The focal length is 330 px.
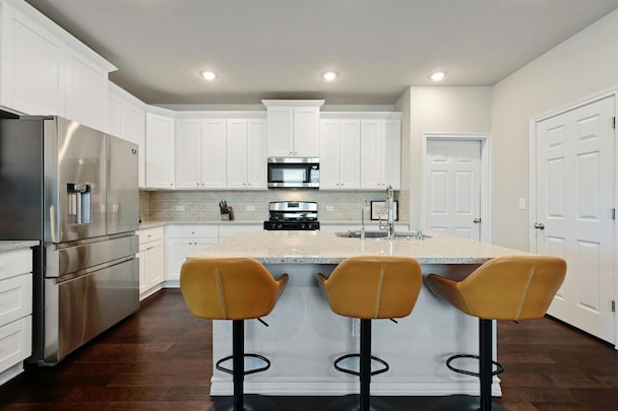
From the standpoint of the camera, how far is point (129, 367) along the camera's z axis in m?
2.24

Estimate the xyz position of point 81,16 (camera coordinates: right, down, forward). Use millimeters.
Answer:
(-1836, -1528, 2614)

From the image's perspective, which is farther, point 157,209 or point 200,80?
point 157,209

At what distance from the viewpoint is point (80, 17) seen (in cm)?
263

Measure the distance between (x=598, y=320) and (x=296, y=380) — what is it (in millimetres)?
2583

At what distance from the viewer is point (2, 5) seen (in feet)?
6.85

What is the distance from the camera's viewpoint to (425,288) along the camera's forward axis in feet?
6.36

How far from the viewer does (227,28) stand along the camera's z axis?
2.81 metres

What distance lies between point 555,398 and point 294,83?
12.4ft

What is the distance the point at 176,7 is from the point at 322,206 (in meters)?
3.15

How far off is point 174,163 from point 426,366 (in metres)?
3.99

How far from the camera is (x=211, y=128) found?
4631 millimetres

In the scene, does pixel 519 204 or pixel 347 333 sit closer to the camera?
pixel 347 333

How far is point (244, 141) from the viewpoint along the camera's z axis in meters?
4.64

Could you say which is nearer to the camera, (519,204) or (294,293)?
(294,293)

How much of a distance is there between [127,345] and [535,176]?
4.14 metres

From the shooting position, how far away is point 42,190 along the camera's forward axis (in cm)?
219

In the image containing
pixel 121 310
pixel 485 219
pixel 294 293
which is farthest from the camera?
pixel 485 219

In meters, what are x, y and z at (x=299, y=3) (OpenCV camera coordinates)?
(-0.07, -1.52, 2.47)

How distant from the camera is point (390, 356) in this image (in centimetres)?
194

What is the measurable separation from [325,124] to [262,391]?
11.6 feet

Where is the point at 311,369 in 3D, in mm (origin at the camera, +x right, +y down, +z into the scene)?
(14, 966, 1949)

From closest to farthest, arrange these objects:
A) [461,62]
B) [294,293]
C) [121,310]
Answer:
[294,293] → [121,310] → [461,62]
